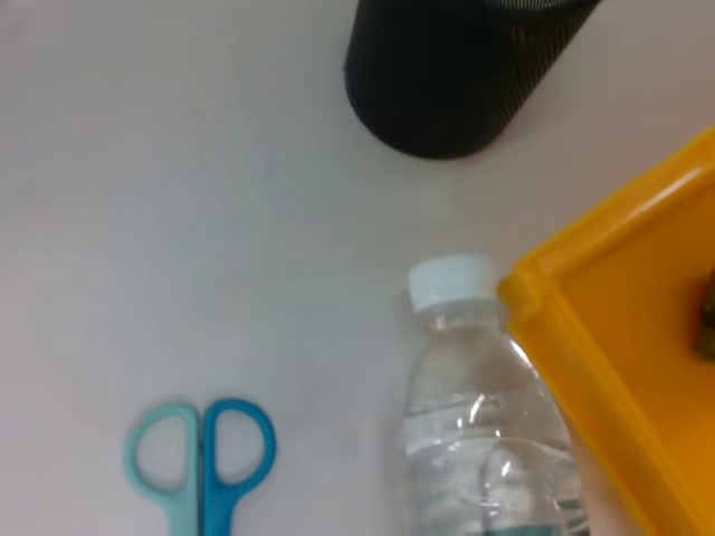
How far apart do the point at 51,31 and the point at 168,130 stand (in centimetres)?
6.5

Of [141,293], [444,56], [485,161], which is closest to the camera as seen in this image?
[444,56]

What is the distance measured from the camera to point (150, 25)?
29.4cm

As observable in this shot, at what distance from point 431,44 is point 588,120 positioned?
0.396 feet

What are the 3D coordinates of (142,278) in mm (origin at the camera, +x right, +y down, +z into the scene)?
(-86, 3, 264)

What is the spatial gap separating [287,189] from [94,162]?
7.7 centimetres

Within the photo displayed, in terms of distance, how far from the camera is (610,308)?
29.0cm

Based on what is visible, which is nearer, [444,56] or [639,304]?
[444,56]

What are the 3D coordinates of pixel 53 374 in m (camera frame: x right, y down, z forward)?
(-0.113, 0.038, 0.249)

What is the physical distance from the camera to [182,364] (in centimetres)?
25.7

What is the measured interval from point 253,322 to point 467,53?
12.7cm

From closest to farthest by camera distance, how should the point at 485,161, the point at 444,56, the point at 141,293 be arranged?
the point at 444,56 → the point at 141,293 → the point at 485,161

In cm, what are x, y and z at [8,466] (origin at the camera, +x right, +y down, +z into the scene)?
(-12.4, 6.8, 23.8)

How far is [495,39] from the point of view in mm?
218

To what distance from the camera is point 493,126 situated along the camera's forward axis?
0.933ft

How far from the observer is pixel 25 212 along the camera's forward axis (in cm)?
26.4

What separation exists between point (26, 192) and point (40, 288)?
4.0 centimetres

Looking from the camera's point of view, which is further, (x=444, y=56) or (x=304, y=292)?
(x=304, y=292)

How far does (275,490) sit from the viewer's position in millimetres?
250

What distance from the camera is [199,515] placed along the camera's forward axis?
239 millimetres

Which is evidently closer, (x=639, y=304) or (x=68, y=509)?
(x=68, y=509)

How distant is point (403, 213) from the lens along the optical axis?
0.946 ft

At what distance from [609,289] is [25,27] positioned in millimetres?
270
